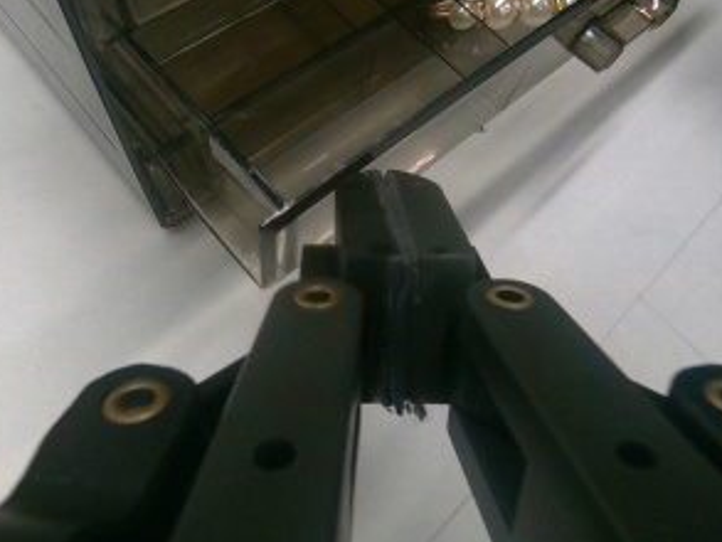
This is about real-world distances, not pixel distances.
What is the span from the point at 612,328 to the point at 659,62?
116mm

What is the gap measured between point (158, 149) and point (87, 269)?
49 millimetres

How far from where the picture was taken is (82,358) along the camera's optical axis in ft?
0.464

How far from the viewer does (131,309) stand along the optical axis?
14.8 cm

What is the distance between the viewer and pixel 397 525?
0.138m

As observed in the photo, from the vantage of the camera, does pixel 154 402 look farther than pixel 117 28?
No

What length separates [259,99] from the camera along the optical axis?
17.6cm

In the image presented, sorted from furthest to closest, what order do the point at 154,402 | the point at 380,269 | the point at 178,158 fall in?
the point at 178,158 → the point at 380,269 → the point at 154,402

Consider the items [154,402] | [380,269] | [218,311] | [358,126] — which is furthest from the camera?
[358,126]

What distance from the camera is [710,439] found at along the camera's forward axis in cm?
5.9

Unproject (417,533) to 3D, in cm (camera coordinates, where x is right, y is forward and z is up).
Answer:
(1.4, 13.8, -6.8)

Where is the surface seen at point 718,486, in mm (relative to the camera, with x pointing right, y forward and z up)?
(33, 50, -20)

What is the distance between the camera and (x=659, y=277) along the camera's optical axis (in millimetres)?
177

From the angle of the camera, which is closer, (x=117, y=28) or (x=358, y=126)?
(x=117, y=28)

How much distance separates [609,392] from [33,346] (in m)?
0.141

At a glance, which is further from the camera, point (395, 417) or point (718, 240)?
point (718, 240)

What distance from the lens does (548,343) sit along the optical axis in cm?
7.1

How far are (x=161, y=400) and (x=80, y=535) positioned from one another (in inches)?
0.77

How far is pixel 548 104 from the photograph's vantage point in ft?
0.642

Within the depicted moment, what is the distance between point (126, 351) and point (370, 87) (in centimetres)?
11.5

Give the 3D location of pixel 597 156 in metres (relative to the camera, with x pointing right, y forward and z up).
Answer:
(0.083, 0.190, 0.041)

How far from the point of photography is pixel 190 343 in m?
0.147

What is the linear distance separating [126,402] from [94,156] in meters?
0.126
